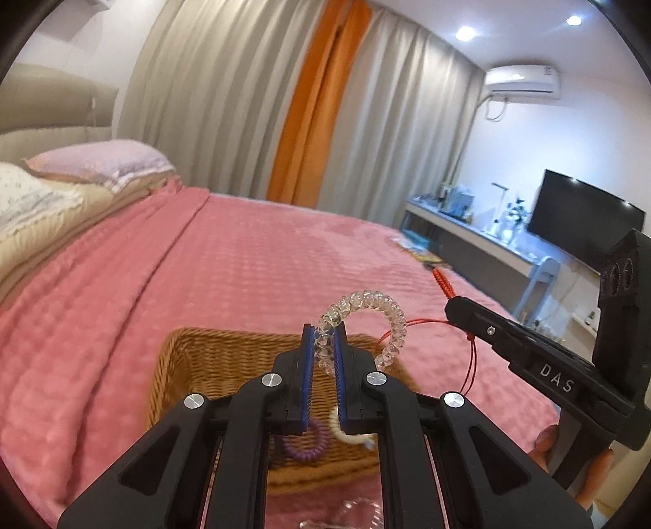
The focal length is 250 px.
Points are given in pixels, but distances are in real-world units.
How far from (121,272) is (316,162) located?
1.764 metres

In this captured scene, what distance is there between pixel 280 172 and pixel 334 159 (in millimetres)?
465

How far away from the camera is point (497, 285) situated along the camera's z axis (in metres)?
1.508

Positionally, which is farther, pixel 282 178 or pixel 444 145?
pixel 444 145

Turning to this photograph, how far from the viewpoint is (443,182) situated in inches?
88.90

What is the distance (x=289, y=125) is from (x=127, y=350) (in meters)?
1.873

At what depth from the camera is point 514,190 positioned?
1596 millimetres

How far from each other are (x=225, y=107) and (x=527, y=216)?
2.467 metres

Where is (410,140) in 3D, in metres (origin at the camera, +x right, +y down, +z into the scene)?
(0.772, -1.175, 1.967)

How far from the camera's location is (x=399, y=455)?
0.047 m

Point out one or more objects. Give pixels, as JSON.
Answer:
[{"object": "dark television screen", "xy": [586, 219]}, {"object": "clear spiral plastic bracelet", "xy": [366, 321]}]

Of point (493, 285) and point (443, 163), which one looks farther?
point (443, 163)

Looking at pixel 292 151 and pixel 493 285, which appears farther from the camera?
pixel 292 151

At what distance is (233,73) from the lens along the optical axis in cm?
134.7

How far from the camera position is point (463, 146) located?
209.7cm

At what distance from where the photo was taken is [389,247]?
1.107m

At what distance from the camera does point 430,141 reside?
202.3 centimetres

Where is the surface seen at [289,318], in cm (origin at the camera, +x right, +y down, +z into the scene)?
(-6.2, 8.6, 43.5)
